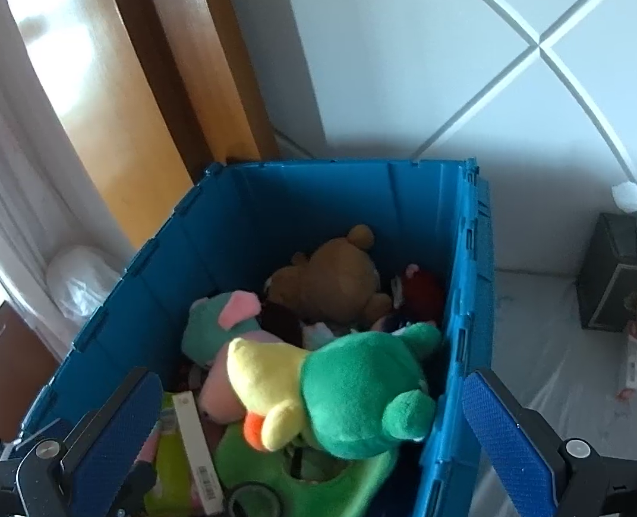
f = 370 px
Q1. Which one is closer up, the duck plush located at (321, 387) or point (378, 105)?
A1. The duck plush located at (321, 387)

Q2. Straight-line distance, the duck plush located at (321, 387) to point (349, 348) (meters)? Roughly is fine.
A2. ~0.04 meters

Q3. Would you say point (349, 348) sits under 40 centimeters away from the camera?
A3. Yes

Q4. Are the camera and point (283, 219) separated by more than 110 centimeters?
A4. No

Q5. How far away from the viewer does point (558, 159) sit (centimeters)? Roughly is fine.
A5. ~48 centimeters

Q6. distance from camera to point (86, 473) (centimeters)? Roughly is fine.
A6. ~6 centimeters

